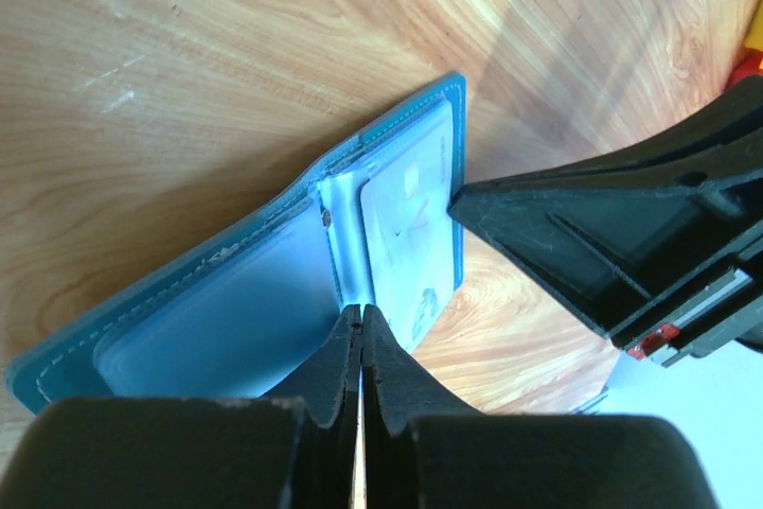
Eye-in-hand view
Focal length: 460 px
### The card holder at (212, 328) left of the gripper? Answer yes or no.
yes

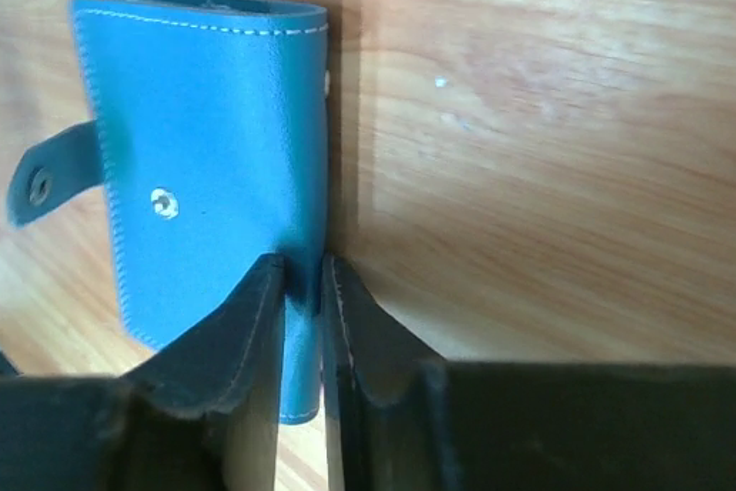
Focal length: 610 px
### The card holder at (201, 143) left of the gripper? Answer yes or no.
yes

